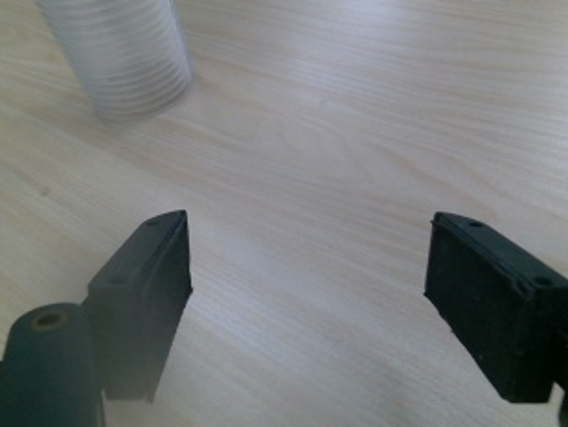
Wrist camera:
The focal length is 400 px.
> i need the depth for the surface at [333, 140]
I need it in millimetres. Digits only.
210
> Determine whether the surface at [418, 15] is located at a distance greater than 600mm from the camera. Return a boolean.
false
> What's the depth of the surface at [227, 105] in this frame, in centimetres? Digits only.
23.8
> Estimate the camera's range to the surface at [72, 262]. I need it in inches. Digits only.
7.0
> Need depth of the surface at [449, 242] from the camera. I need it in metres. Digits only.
0.093
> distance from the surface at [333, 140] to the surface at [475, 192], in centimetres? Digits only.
7.2
